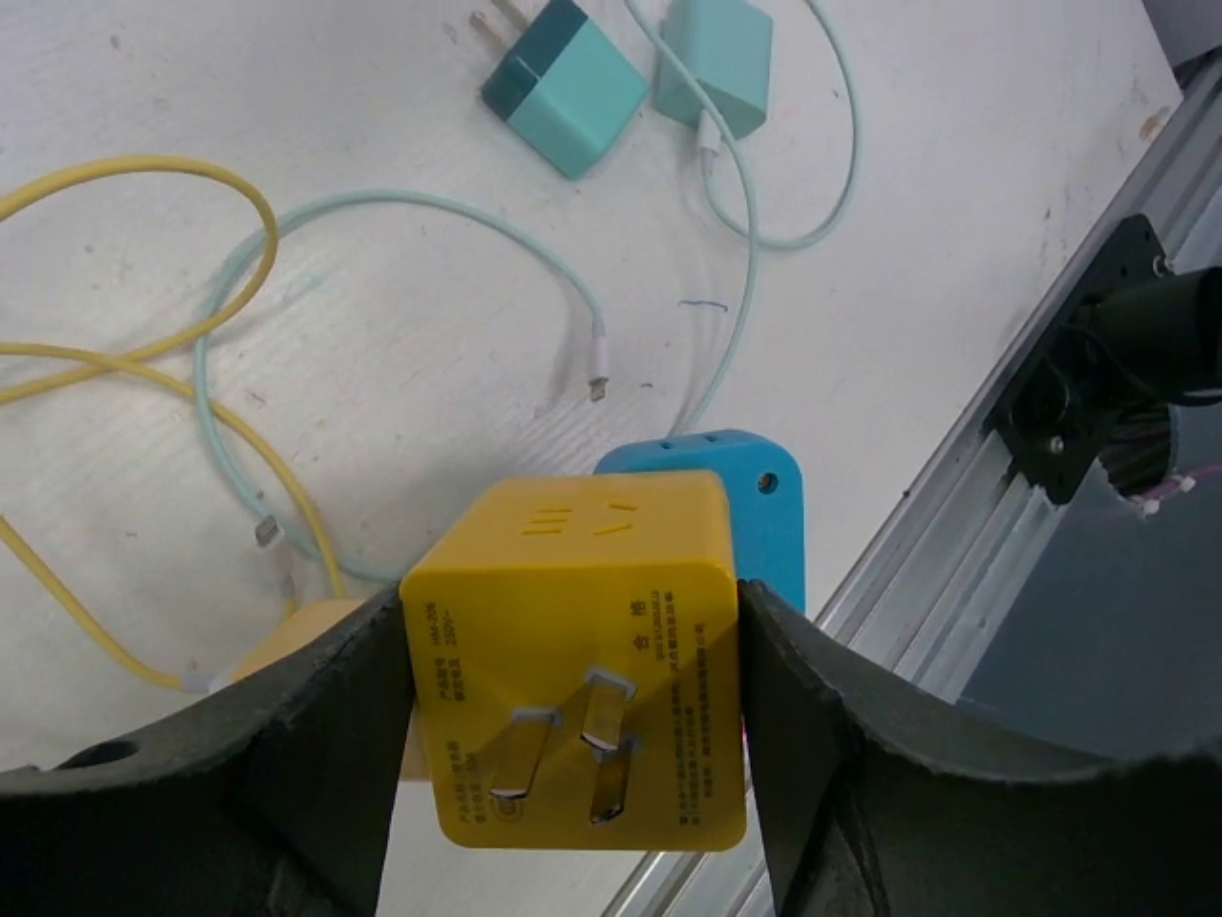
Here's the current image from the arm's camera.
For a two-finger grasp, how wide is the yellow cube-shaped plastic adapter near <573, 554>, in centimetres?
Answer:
About 5.7 centimetres
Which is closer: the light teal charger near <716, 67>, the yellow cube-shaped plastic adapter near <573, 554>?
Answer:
The yellow cube-shaped plastic adapter
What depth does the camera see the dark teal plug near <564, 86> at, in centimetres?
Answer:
About 24.6 centimetres
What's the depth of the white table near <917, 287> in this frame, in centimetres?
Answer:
About 36.7 centimetres
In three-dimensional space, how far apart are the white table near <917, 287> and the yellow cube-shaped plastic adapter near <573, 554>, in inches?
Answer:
About 11.9 inches
